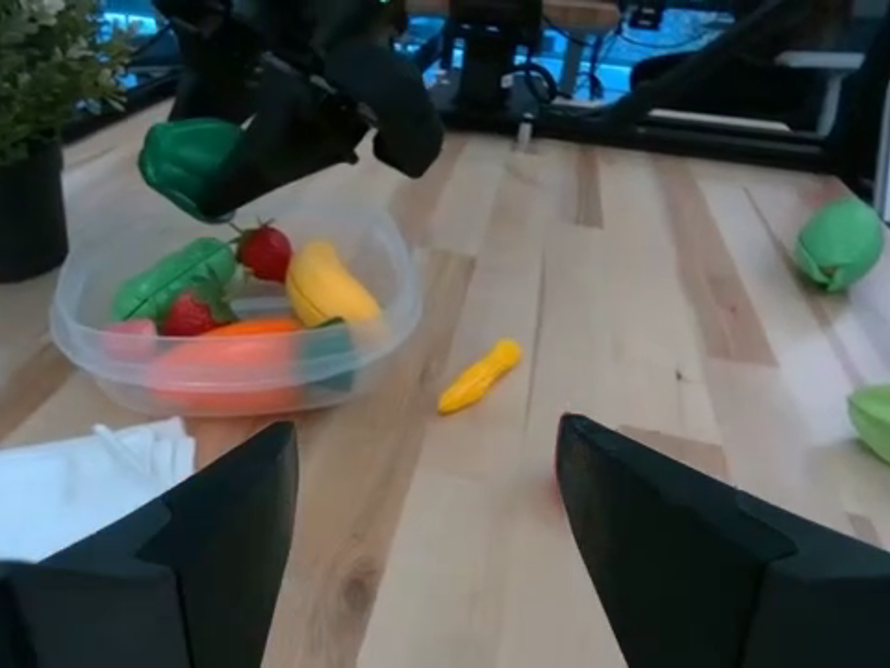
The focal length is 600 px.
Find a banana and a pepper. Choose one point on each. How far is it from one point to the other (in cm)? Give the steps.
Banana: pixel (332, 294), depth ~ 31.2 cm
Pepper: pixel (195, 166), depth ~ 29.1 cm
Gap in the image plane ~ 8.9 cm
Depth gap = 31.2 - 29.1 = 2.1 cm
Distance = sqrt(gap in the image plane**2 + depth gap**2) = sqrt(8.9**2 + 2.1**2) = 9.1 cm
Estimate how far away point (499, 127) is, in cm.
64.9
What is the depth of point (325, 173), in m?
0.54
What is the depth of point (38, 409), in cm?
28.4
